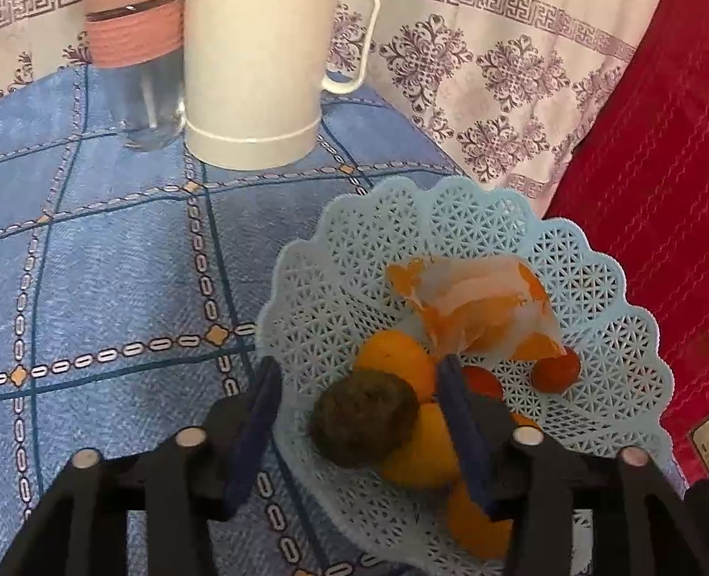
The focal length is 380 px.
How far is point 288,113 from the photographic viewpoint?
26.7cm

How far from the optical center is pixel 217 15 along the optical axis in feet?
0.636

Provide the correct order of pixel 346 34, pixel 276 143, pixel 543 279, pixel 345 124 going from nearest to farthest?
pixel 543 279
pixel 276 143
pixel 345 124
pixel 346 34

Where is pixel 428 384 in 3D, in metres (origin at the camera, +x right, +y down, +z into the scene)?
(0.032, 0.042, 0.157)

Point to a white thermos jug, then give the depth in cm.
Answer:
(260, 49), 21.7 cm

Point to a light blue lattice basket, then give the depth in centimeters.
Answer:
[577, 256], 20.8 centimeters

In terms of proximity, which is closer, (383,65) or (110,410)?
(110,410)

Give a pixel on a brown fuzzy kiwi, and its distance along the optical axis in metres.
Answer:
[363, 424], 0.121 metres

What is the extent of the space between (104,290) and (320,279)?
0.130m

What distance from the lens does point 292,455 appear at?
11.0cm

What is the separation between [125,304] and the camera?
0.183 metres

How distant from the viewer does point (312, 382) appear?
0.152 meters

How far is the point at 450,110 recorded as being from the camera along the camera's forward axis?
0.617 m

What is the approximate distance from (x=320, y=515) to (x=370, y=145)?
302mm

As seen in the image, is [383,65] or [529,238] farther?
[383,65]

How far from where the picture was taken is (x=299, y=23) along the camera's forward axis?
212 millimetres

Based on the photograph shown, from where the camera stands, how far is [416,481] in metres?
0.131

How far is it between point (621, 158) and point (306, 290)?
947mm

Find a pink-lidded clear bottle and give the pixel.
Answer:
[138,36]

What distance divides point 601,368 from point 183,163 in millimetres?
336

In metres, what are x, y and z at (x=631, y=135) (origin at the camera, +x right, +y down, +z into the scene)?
(0.693, -0.369, 0.688)

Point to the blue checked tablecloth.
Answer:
[58,293]
